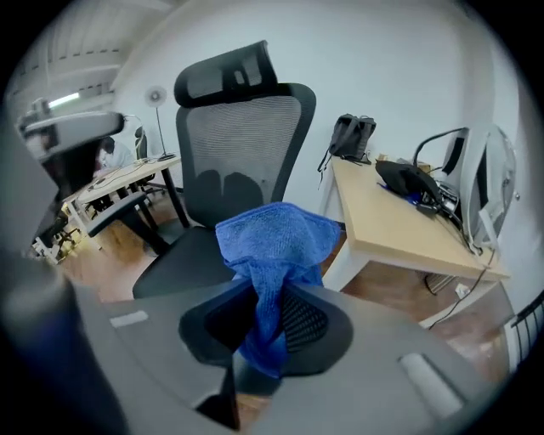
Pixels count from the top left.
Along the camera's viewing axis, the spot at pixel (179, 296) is 58 millimeters out.
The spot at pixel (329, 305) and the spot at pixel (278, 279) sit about 41 millimeters from each other.
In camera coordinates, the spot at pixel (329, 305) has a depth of 58 millimeters.
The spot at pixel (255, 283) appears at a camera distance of 88 millimeters.
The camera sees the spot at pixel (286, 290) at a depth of 88 millimeters.
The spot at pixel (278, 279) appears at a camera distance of 89 millimeters.
